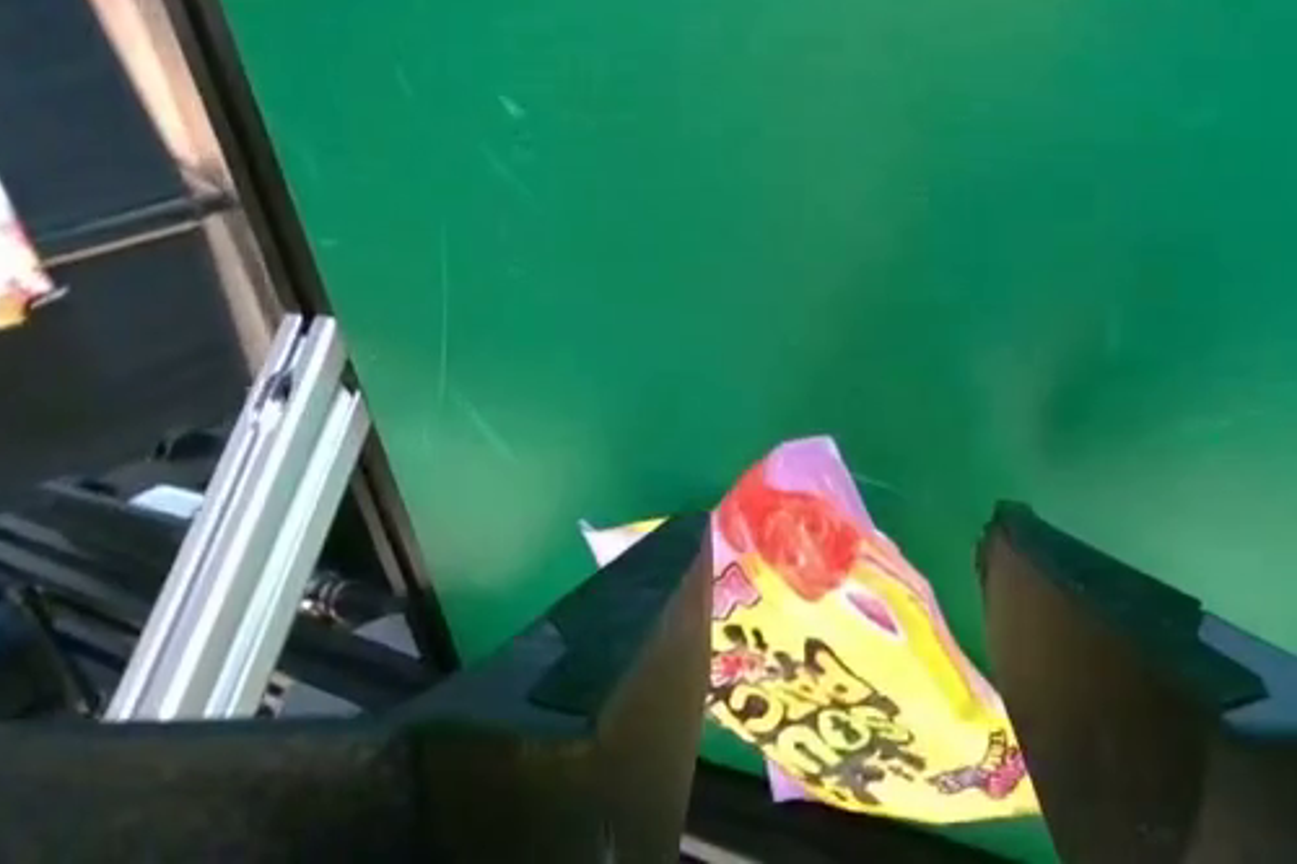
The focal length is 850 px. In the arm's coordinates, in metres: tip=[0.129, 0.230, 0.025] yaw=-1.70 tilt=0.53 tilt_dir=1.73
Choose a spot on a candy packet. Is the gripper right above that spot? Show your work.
Candy packet: pixel (844, 636)
Going straight down, the gripper lands at: (922, 458)
Error right in the image ≈ -0.004 m
Error up in the image ≈ -0.024 m
Image right, in the arm's axes = (cos(yaw), sin(yaw)) = (cos(-1.70), sin(-1.70)) = (-0.129, -0.992)
Image up, in the arm's axes = (-sin(yaw), cos(yaw)) = (0.992, -0.129)
Move = error right · image right + error up · image up = -0.004 · (-0.129, -0.992) + (-0.024) · (0.992, -0.129) = (-0.023, 0.007) m
Goal = tip + move = (0.129, 0.230) + (-0.023, 0.007) = (0.106, 0.237) m
Distance to move = √((-0.023)² + 0.007²) = 0.024 m
Lined up (within 0.02 m)? 0.024 ≥ 0.02, so no
